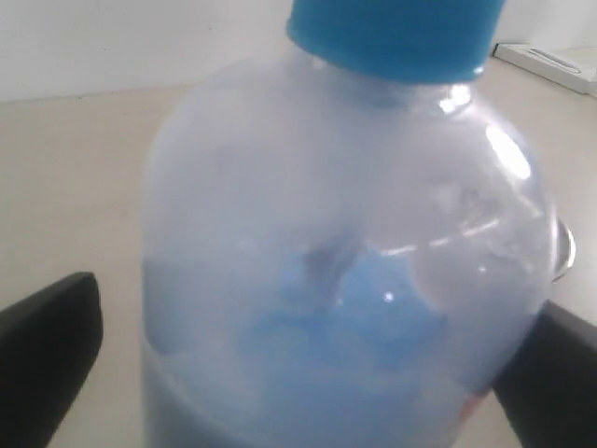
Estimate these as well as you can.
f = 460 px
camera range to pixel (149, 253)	30.0 cm
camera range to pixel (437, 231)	36.9 cm
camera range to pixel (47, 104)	44.5 cm
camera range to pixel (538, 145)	54.3 cm
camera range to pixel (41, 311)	9.3 cm
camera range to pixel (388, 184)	41.2 cm
